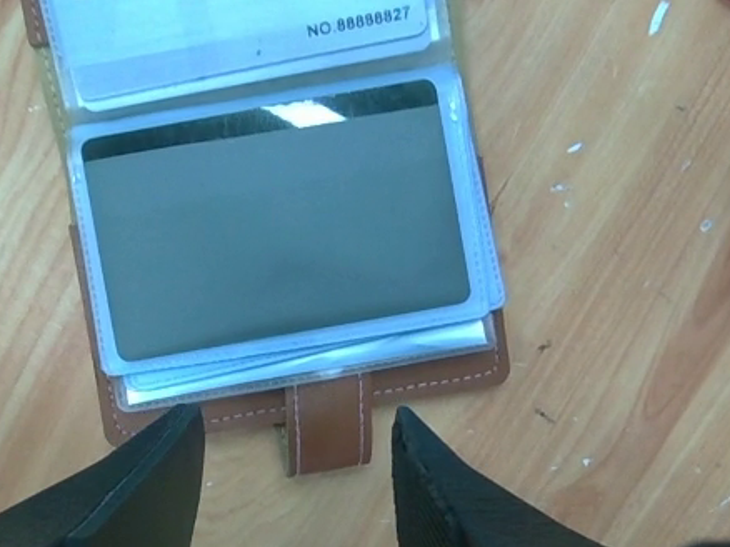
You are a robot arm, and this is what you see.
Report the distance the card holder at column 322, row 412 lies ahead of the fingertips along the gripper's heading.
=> 1.7 cm
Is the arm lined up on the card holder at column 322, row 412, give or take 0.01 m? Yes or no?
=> No
